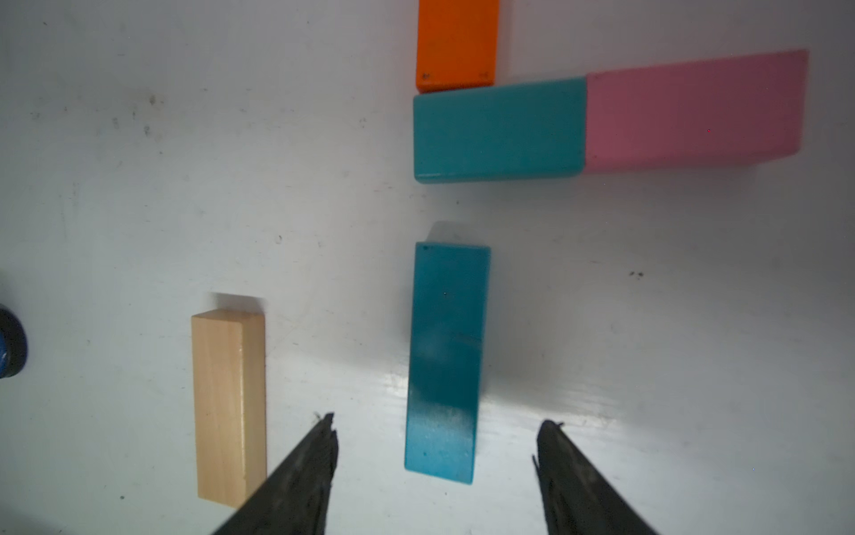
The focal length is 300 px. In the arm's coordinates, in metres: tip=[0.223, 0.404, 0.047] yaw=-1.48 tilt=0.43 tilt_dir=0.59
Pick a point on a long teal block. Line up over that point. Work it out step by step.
Long teal block: pixel (443, 347)
Spot straight below the gripper: (454, 398)
Offset right in the picture ≈ -0.004 m
Offset up in the picture ≈ 0.018 m
Picture right, in the arm's axes = (cos(yaw), sin(yaw)) = (cos(-1.48), sin(-1.48)) = (0.091, -0.996)
Picture up, in the arm's axes = (-sin(yaw), cos(yaw)) = (0.996, 0.091)
Move = offset right × picture right + offset up × picture up = -0.004 × (0.091, -0.996) + 0.018 × (0.996, 0.091) = (0.018, 0.006) m
Goal = tip + move = (0.223, 0.404) + (0.018, 0.006) = (0.241, 0.410) m
Length of the move = √(0.018² + 0.006²) = 0.019 m
Lined up before the move (within 0.02 m)? 0.019 < 0.02, so yes
